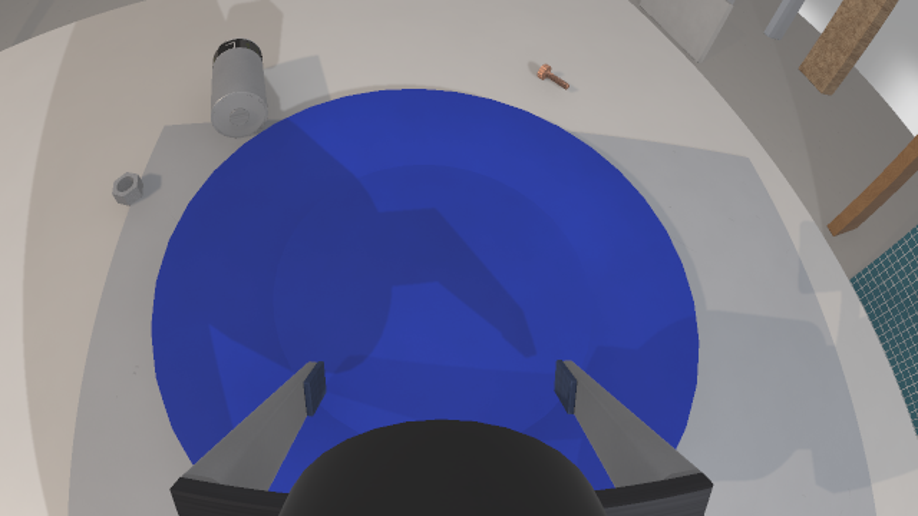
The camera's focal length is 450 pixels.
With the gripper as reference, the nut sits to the left.
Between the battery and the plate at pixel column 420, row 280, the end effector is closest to the plate.
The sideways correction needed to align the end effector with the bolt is 3.0 in right.
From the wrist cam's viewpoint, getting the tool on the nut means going up.
